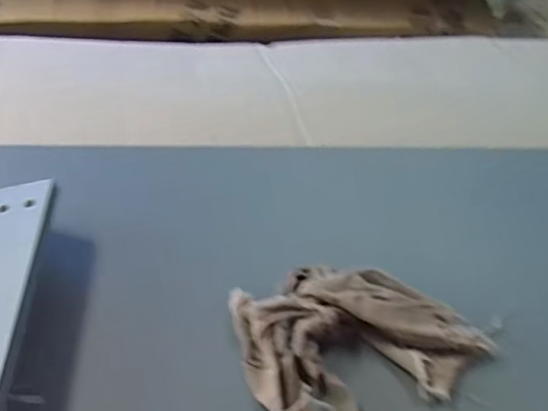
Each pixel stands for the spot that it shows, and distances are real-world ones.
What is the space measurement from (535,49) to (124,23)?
78.5 cm

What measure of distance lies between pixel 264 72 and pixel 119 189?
12.42 inches

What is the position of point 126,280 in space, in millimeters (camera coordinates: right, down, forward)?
(-199, 101, 769)

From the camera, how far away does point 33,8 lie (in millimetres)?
1168

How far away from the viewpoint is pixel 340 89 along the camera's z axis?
1000 mm

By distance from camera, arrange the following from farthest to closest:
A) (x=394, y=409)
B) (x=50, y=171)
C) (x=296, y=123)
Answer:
(x=296, y=123)
(x=50, y=171)
(x=394, y=409)

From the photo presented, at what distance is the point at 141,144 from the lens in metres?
0.78

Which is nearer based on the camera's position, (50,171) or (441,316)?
(441,316)

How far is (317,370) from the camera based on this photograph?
529 mm

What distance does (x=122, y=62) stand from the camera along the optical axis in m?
0.94

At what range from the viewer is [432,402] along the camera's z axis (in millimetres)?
551

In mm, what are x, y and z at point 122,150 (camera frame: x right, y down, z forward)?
(-204, -73, 768)

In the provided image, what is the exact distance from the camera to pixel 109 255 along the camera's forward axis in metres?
0.76

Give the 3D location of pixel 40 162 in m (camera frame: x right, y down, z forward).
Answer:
(-0.302, -0.057, 0.725)

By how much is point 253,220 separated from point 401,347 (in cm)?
28.6

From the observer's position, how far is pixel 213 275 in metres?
0.79

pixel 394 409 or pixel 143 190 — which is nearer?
pixel 394 409

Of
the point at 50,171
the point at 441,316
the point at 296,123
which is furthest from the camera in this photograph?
the point at 296,123

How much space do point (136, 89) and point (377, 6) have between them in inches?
27.62

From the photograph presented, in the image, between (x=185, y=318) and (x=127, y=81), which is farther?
(x=127, y=81)

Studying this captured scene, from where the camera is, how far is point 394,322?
572 millimetres

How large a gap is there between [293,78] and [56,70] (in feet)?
1.23

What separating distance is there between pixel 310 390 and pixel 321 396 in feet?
0.05
